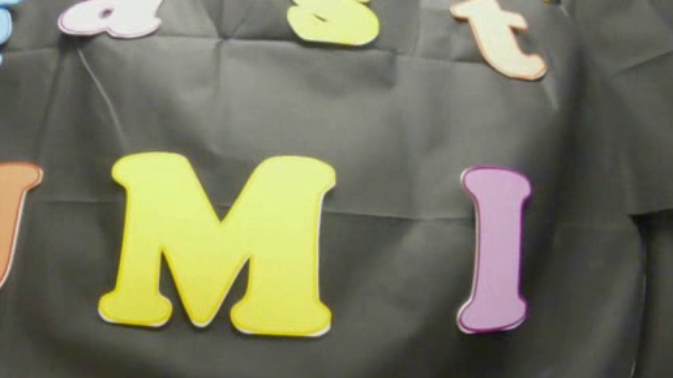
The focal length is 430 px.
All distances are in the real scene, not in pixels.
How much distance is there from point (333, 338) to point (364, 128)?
1.419ft

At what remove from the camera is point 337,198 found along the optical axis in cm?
71.9

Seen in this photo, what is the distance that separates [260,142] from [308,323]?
1.186 ft

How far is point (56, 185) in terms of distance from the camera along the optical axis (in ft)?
2.041

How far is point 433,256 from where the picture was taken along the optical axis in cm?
72.1

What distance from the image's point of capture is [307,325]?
615 millimetres

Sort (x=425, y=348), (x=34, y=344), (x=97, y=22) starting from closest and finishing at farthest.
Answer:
(x=34, y=344)
(x=425, y=348)
(x=97, y=22)

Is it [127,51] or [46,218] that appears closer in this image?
[46,218]

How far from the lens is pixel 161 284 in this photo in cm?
58.7

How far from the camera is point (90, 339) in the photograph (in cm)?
51.1

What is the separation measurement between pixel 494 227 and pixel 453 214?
3.87 inches

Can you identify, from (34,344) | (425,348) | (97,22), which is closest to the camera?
(34,344)

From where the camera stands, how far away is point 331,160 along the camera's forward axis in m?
0.753

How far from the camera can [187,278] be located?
59.8 centimetres

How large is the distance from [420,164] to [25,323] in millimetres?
769

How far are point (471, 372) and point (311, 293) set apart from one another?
344 millimetres

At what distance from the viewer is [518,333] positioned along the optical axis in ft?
2.372

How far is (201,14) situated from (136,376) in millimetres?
887

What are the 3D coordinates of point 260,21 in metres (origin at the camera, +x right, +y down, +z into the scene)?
(-0.144, -0.451, 0.921)

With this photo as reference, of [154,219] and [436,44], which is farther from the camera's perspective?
[436,44]

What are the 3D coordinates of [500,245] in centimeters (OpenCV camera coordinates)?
(32.4, 10.5, 77.1)

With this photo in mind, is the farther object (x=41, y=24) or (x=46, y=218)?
(x=41, y=24)

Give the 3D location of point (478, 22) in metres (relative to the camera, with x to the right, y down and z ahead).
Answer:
(0.462, -0.553, 1.118)
